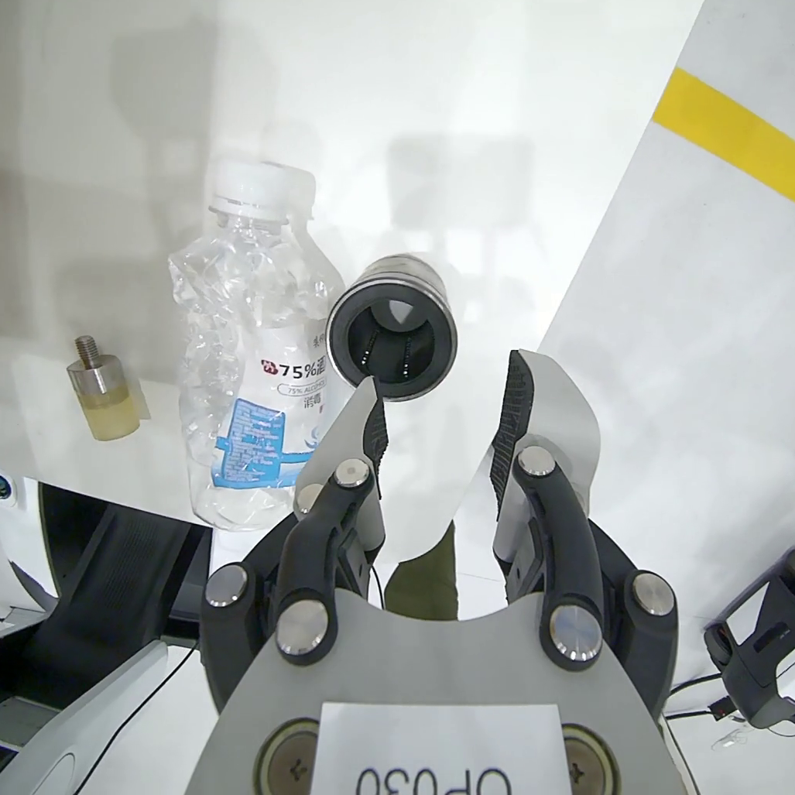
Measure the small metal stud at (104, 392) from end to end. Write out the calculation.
Actual span ≈ 6.1 cm
Endpoints: (82, 337), (122, 436)
Apparent span = sqrt((122 - 82)^2 + (436 - 337)^2) = 107 px
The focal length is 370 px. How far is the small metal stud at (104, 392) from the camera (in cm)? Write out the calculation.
Distance from the camera = focal length * actual span / apparent span = 370 * 6.1 / 107 = 21.1 cm
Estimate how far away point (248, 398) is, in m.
0.178
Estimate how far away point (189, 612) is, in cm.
71.5
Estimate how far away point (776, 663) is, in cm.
105.2
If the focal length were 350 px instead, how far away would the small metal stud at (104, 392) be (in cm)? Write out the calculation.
Distance from the camera = focal length * actual span / apparent span = 350 * 6.1 / 107 = 20.0 cm
